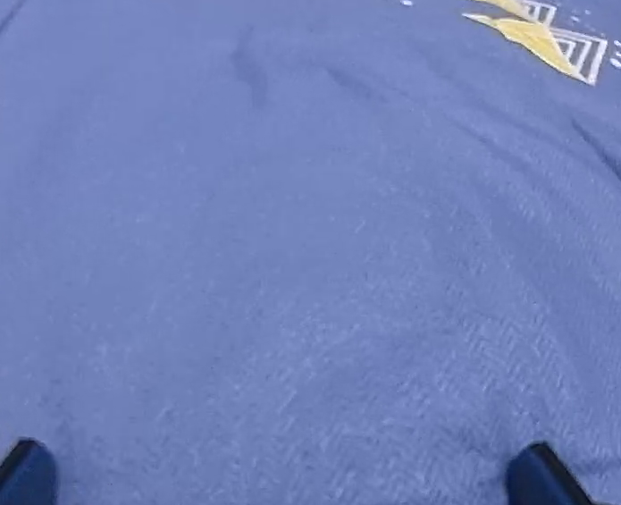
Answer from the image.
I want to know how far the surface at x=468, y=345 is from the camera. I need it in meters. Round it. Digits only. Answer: 0.13
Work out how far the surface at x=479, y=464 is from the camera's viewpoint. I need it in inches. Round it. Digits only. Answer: 4
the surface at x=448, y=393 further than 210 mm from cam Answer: No.
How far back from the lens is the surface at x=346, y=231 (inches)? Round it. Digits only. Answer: 6
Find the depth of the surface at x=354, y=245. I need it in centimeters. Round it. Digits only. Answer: 15
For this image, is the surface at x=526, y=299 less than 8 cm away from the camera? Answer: No.
